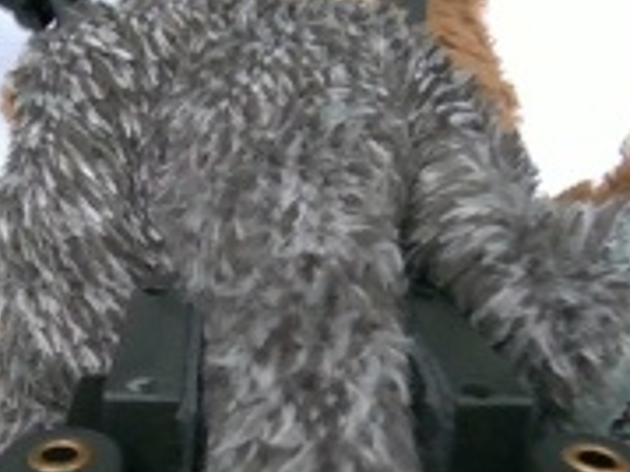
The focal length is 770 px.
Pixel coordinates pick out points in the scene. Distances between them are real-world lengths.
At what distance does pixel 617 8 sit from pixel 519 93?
0.326 feet

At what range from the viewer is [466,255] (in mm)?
93

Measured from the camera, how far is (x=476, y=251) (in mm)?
93

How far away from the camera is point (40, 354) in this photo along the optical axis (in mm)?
89

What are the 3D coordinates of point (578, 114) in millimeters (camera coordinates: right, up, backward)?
(111, 51, -348)

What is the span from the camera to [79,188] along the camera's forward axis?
99 mm

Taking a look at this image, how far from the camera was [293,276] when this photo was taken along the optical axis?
8.4 cm

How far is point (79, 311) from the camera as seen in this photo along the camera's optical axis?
0.297ft

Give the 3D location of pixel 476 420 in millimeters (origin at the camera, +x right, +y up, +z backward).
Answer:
(15, -17, -73)

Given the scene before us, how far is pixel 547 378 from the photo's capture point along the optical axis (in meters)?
0.09

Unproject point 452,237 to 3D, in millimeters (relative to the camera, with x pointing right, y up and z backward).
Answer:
(16, 0, -95)

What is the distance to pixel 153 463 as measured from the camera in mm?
69

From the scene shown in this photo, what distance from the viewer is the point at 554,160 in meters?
0.33
